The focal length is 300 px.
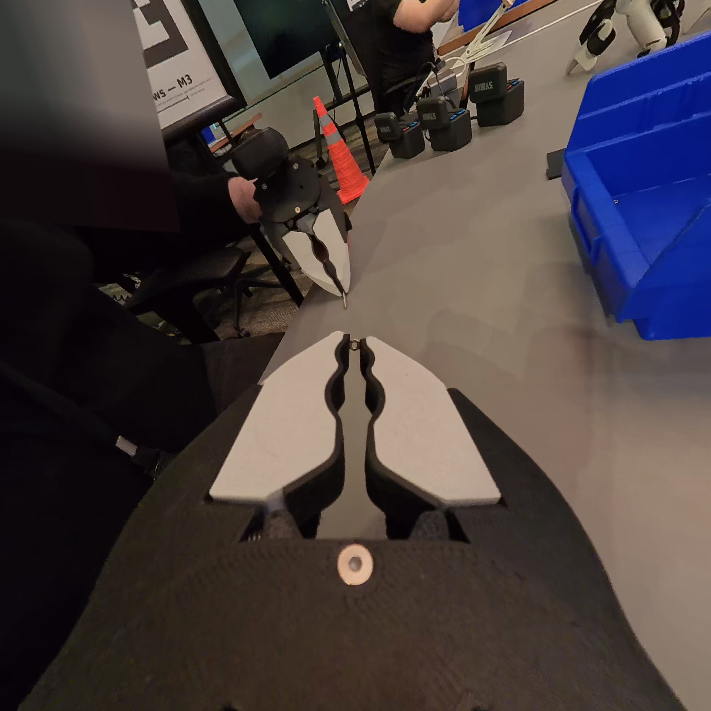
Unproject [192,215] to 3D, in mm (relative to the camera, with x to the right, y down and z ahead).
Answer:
(-223, -192, 410)

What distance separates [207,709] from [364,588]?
2.4 centimetres

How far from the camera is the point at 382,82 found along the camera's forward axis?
1.776 meters

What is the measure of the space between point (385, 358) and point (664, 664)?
0.159 meters

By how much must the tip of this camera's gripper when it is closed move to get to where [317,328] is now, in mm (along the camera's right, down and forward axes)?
(-44, -24, 200)

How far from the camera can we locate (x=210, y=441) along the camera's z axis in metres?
0.077

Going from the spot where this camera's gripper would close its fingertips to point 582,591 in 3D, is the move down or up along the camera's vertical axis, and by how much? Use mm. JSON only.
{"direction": "down", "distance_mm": 48}

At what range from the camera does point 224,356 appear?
0.391 metres

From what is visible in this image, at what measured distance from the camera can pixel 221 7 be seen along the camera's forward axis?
12.137 ft

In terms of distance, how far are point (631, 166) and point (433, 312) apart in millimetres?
219

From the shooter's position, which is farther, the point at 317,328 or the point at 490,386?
the point at 317,328

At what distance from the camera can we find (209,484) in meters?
0.067

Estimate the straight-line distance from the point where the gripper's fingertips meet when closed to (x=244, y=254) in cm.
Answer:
32.6

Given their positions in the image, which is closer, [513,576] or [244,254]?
[513,576]

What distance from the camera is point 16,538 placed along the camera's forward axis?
0.495 feet

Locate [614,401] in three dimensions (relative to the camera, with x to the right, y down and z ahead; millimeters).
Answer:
(155, 28, 179)

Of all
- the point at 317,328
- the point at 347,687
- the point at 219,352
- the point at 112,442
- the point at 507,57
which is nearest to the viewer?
the point at 347,687

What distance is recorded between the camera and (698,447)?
5.94 inches

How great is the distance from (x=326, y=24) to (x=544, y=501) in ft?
13.645

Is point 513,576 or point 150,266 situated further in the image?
point 150,266

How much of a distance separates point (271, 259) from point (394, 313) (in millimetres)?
513

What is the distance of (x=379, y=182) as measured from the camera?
0.588 m

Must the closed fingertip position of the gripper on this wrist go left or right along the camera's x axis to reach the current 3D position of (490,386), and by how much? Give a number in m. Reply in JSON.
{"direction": "right", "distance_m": 0.097}

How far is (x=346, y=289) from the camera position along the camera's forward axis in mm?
357

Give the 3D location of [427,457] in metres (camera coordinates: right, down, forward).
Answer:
(0.018, 0.025, 0.073)

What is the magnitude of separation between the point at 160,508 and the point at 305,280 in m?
1.985

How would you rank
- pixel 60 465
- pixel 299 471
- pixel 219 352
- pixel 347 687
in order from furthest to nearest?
1. pixel 219 352
2. pixel 60 465
3. pixel 299 471
4. pixel 347 687
